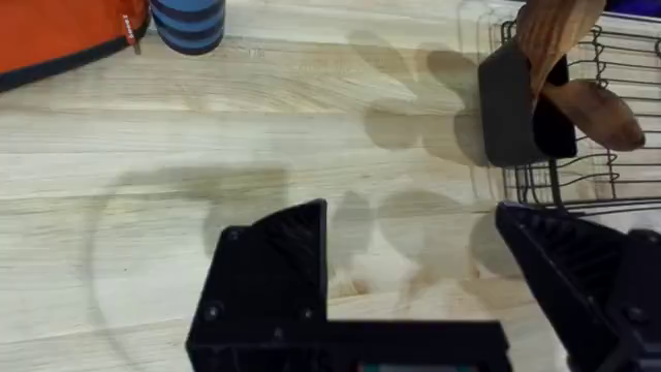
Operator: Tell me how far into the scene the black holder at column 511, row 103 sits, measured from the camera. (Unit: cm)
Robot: about 43.9 cm
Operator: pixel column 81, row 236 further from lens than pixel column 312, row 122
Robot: no
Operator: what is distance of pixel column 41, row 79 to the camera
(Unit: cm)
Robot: about 39.2 cm
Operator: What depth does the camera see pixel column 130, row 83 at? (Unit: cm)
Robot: about 41.6 cm
